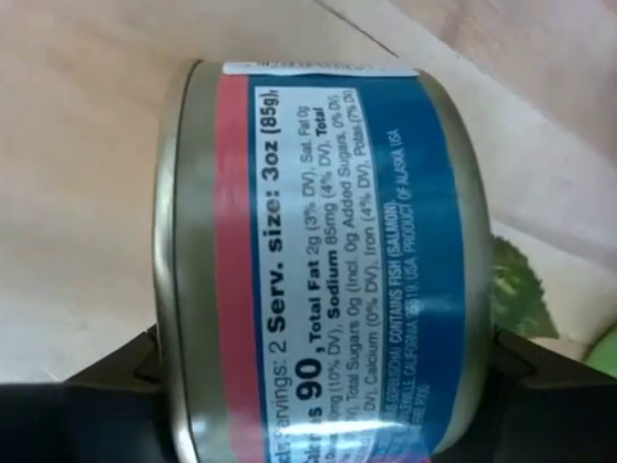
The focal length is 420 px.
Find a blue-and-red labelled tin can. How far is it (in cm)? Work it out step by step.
Position in the image: (324, 237)
Edge pixels: (156, 263), (490, 263)
Size in the image = 490 - 156 = 334 px
Physical size ≈ 5.1 cm
Depth = focal length · physical size / size in the image = 420 · 5.1 / 334 = 6.4 cm
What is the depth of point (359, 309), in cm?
6.1
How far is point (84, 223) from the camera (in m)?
0.12
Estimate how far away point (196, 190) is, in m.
0.06
